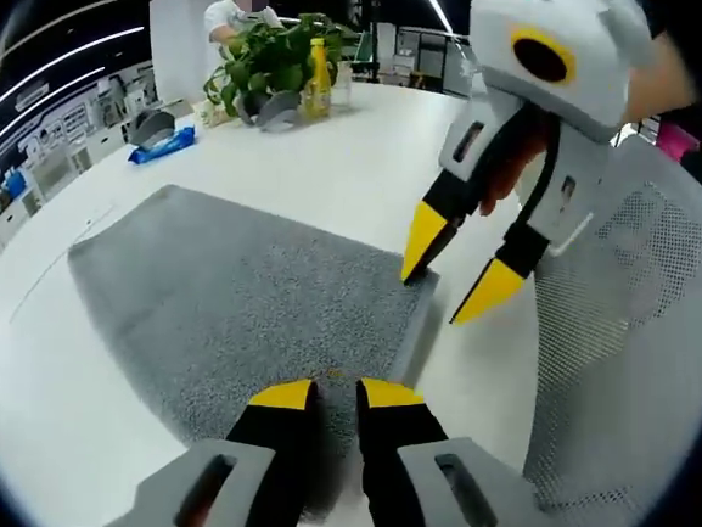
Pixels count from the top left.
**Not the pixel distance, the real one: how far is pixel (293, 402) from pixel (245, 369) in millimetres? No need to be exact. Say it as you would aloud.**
fifty-three millimetres

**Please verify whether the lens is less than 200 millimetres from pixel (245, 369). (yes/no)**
yes

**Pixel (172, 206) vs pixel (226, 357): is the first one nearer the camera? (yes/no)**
no

